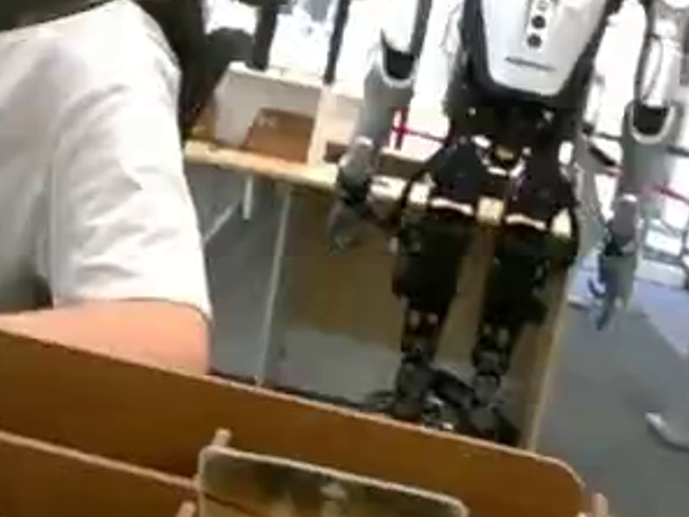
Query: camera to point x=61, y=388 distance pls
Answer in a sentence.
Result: The camera is 26.0 cm from point x=61, y=388.
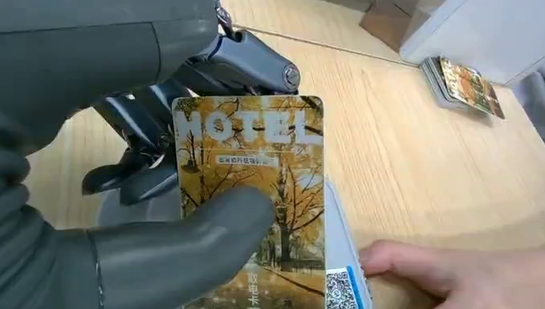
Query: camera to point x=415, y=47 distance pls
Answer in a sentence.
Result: The camera is 34.0 cm from point x=415, y=47.
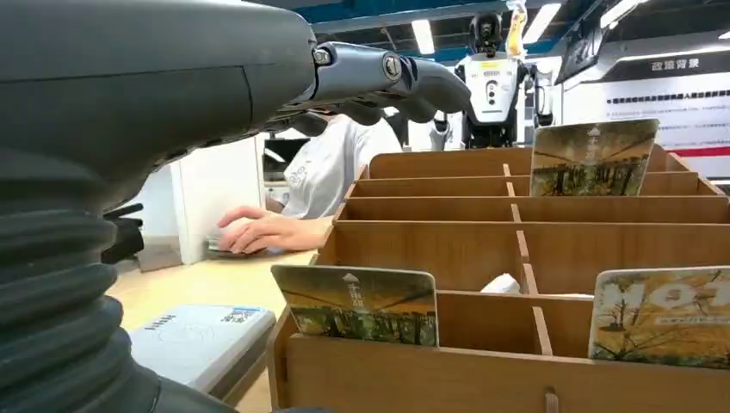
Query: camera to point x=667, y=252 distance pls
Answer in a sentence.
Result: The camera is 16.3 cm from point x=667, y=252.
